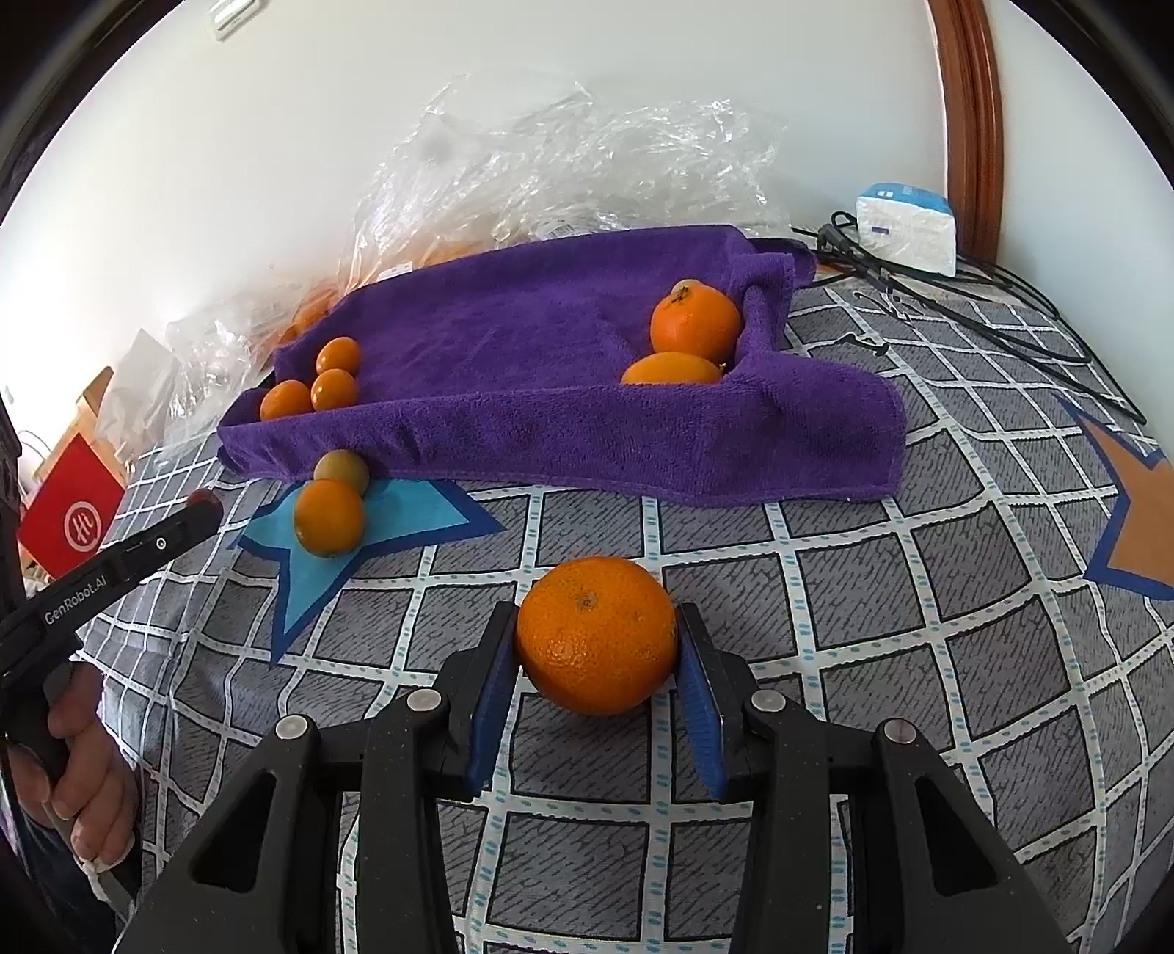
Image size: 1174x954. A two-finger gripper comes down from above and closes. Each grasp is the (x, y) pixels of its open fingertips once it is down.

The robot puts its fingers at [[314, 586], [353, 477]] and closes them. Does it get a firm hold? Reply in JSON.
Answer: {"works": false, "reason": "blocked"}

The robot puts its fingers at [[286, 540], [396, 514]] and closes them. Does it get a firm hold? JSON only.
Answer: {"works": true}

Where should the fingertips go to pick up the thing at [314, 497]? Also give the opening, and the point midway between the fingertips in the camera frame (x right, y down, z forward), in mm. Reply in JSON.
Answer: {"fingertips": [[288, 540], [394, 513]], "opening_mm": 63, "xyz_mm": [-112, 12, 172]}

